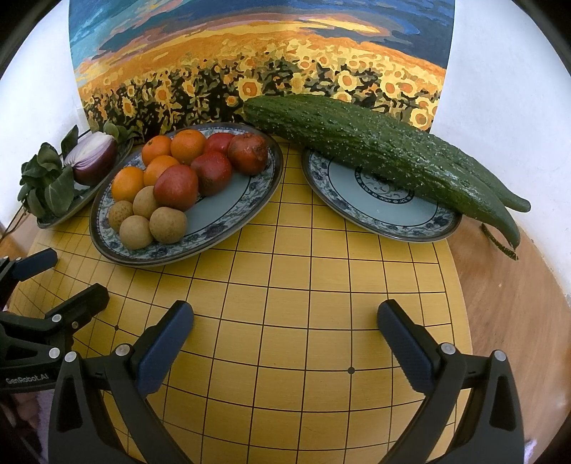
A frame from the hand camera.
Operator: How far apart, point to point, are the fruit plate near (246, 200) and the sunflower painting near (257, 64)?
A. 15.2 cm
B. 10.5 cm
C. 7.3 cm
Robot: A. 15.2 cm
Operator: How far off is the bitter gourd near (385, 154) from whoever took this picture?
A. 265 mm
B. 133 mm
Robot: B. 133 mm
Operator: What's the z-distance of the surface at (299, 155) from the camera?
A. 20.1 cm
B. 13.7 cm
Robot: A. 20.1 cm
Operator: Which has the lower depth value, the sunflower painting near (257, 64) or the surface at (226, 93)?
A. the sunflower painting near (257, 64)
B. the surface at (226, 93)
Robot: A. the sunflower painting near (257, 64)
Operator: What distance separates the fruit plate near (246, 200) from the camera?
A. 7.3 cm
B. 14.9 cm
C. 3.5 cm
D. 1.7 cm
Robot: B. 14.9 cm
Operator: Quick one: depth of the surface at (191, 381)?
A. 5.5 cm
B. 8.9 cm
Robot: B. 8.9 cm
